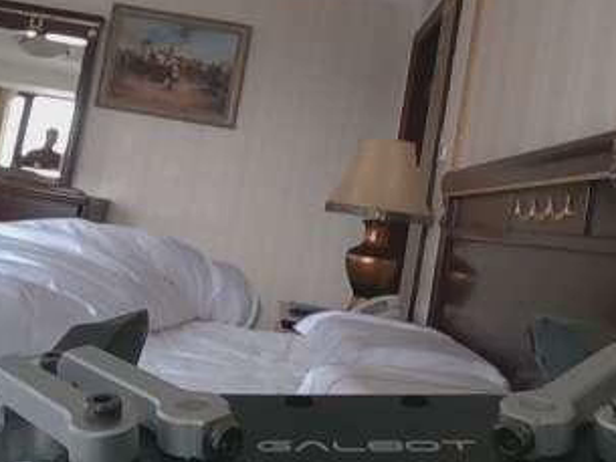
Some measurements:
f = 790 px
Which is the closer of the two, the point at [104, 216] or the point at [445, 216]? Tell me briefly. The closer one is the point at [445, 216].
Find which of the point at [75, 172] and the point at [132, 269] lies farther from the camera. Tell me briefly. The point at [75, 172], it's more distant.
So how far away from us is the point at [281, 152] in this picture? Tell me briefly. I'd estimate 4.5 m.
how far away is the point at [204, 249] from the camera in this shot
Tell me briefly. 4.5 m from the camera.
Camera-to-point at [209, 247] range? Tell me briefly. It's about 4.5 m away.
